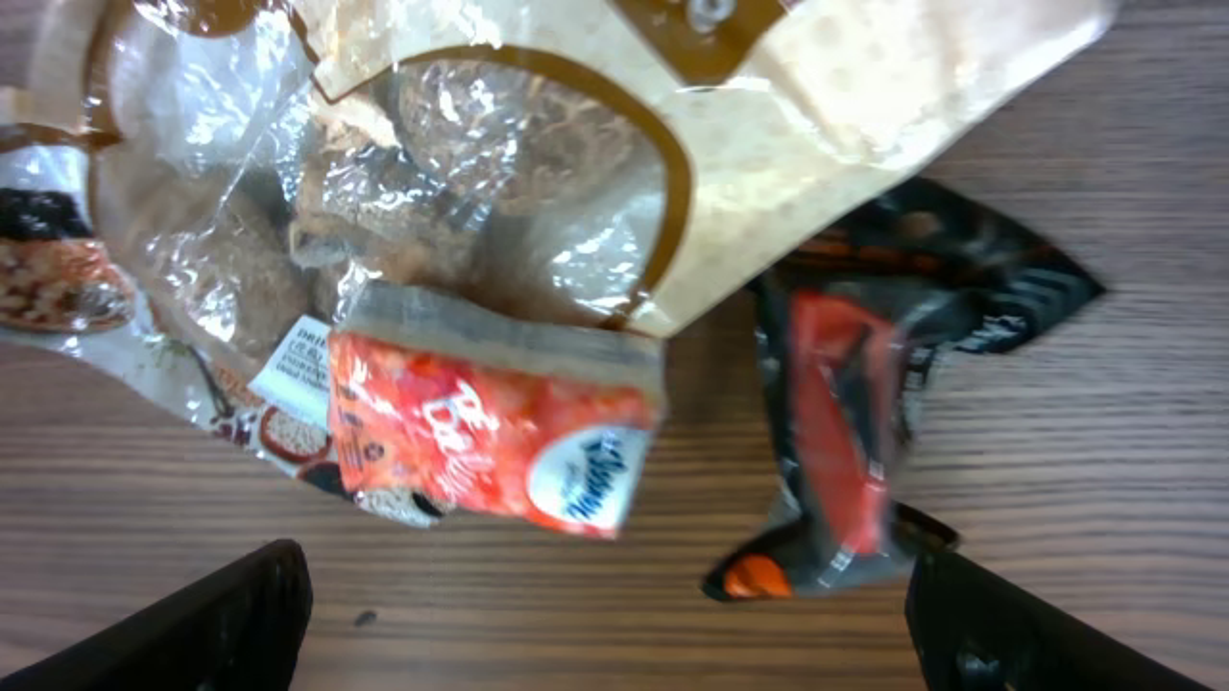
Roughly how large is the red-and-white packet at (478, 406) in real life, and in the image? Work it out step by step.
True size ≈ 6.7 cm
Edges: (331, 379), (650, 439)
Size in the image = √((650 - 331)² + (439 - 379)²) = 325 px
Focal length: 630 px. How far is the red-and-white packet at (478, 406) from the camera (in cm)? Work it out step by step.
Depth = focal length × true size / size in the image = 630 × 6.7 / 325 = 13.0 cm
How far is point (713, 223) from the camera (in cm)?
12.0
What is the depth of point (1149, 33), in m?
0.136
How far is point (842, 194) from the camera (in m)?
0.113
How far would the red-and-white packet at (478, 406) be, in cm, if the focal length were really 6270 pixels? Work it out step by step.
Depth = focal length × true size / size in the image = 6270 × 6.7 / 325 = 129.3 cm
